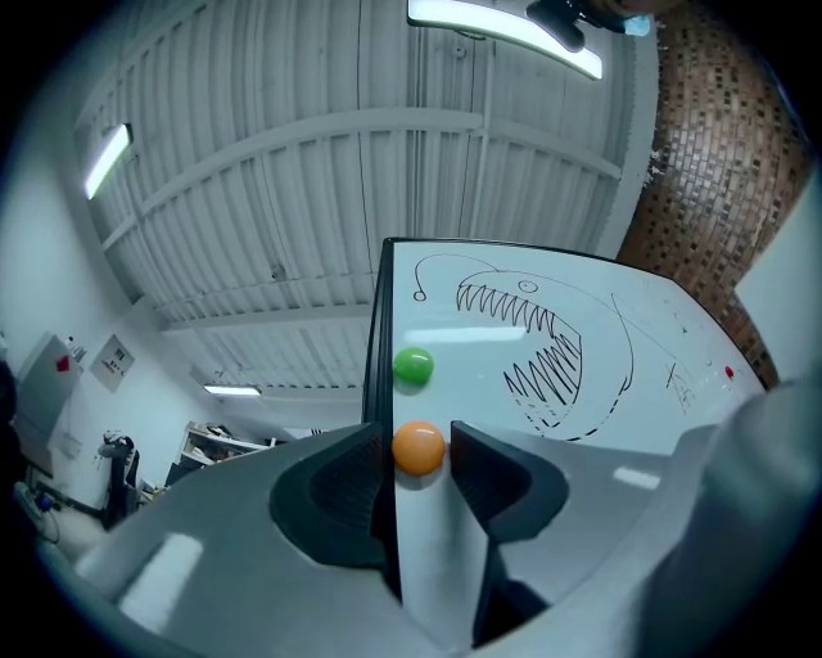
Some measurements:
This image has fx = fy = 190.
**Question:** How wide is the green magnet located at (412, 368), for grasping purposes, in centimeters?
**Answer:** roughly 2.9 centimeters

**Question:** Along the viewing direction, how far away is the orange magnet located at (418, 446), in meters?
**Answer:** It's about 0.108 meters away.

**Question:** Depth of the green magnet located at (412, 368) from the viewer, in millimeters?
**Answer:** Depth: 137 millimeters.

